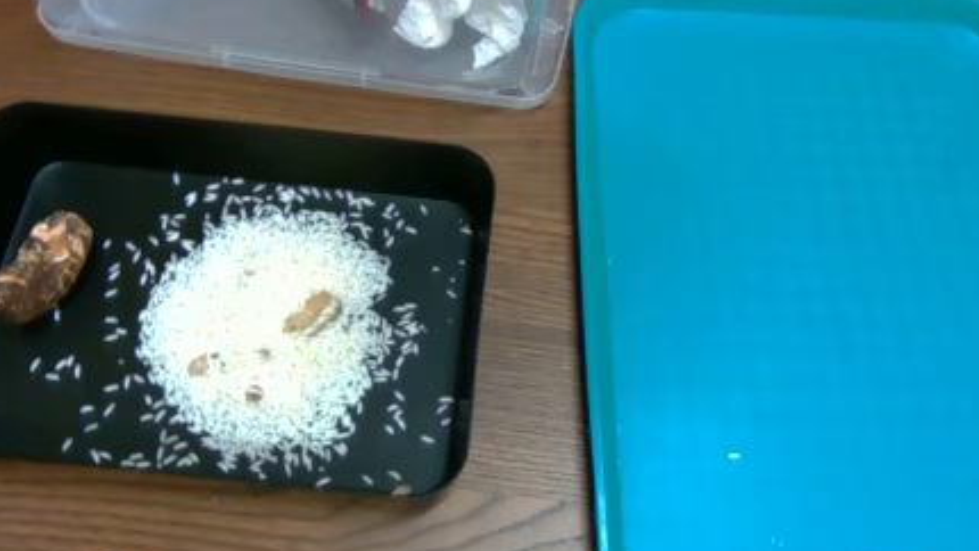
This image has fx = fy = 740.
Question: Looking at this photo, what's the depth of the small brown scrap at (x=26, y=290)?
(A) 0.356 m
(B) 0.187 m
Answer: (A)

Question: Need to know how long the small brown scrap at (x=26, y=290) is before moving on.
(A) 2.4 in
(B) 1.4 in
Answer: (A)

